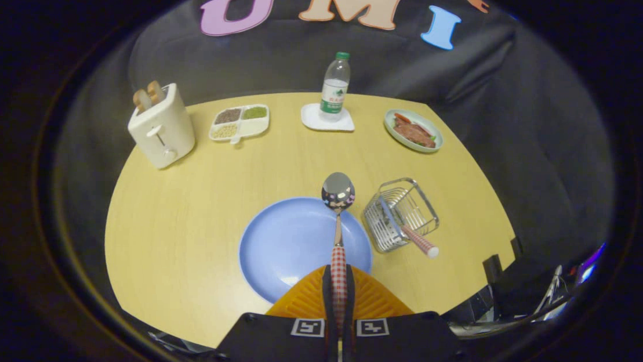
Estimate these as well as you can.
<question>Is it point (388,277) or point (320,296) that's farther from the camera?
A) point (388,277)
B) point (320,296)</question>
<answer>A</answer>
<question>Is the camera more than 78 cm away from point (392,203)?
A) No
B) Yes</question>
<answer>A</answer>
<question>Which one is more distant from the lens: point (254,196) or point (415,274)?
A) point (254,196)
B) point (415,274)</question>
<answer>A</answer>
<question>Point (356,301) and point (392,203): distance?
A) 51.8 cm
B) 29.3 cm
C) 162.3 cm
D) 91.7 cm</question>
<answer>B</answer>
